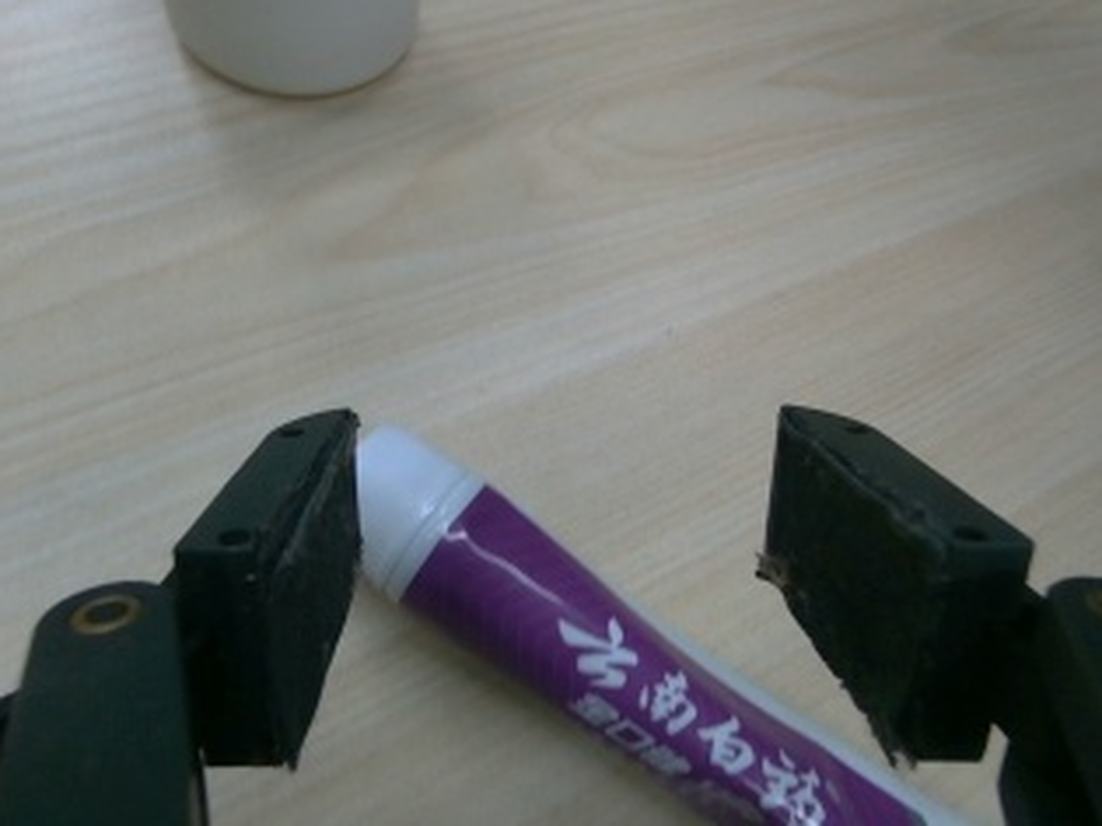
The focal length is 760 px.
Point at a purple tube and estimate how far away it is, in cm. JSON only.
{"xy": [463, 558], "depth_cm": 13.5}
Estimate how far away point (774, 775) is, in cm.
12.9
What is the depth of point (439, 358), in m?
0.182
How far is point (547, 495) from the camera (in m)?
0.173
